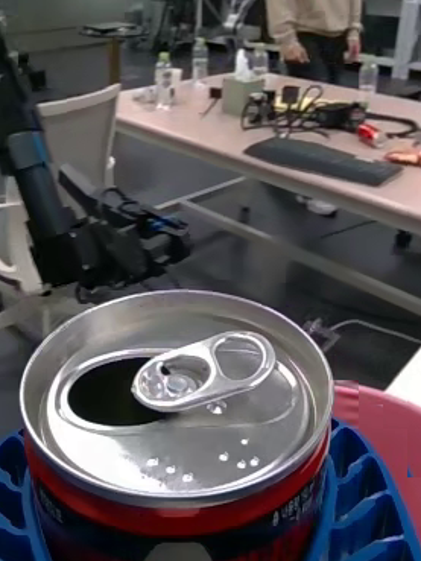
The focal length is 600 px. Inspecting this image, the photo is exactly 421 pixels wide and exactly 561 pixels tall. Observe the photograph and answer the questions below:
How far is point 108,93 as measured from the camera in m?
1.755

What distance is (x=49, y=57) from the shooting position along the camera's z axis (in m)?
6.778

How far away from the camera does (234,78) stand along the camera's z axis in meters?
2.143

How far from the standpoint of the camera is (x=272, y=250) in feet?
9.473

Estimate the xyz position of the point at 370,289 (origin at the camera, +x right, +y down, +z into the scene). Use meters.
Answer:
(0.623, 0.032, 2.373)

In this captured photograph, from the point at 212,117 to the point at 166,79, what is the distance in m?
0.282

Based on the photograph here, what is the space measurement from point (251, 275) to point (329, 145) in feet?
3.075

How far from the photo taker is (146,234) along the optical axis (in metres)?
0.654

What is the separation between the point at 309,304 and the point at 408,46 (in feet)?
16.076

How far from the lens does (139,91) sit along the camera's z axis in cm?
243.2

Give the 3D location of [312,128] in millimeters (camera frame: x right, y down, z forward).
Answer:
(344, -516, 2006)

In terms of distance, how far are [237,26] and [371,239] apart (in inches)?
124.92

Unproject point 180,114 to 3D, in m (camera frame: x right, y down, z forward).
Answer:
(-0.112, -0.612, 2.162)

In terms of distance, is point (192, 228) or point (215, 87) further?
point (192, 228)

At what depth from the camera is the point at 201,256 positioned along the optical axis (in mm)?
2820

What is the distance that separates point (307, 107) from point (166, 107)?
0.533 meters

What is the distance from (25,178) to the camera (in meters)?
0.454

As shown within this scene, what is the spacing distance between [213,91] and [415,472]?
225.2 centimetres

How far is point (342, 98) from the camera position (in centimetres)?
229.4
